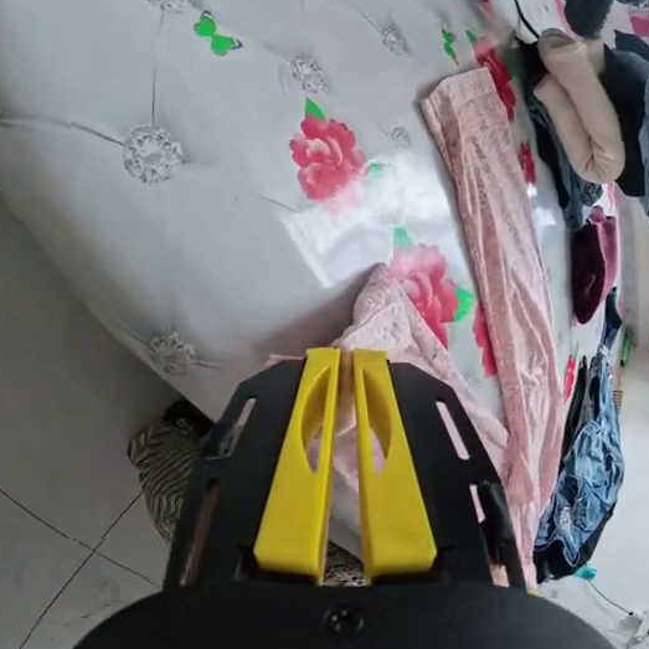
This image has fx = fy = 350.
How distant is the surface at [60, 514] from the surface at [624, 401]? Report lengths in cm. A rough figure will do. about 291 centimetres
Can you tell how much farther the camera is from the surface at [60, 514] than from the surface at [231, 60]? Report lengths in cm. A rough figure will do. about 56 centimetres
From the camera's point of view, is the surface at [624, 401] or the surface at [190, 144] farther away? the surface at [624, 401]
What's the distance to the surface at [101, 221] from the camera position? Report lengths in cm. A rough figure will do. about 17 centimetres
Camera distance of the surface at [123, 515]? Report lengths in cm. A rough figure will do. about 88 centimetres
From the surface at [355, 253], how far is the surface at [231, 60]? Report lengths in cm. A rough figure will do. about 18 centimetres
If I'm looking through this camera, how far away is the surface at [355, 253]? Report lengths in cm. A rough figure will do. about 29 centimetres
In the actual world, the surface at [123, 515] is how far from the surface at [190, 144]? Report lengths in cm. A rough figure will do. about 112 centimetres
